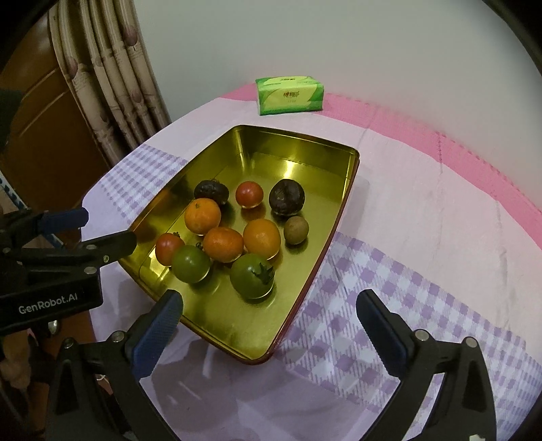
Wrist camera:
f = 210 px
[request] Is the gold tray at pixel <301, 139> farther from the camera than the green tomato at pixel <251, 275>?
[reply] Yes
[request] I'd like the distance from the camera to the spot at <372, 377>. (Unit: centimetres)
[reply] 12.5 cm
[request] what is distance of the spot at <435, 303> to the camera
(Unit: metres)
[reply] 0.151 m
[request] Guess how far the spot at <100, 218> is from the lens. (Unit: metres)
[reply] 0.264 m
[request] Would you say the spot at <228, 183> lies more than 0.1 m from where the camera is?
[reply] Yes
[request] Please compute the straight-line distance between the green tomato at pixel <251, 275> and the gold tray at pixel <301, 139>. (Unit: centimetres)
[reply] 17.8 cm
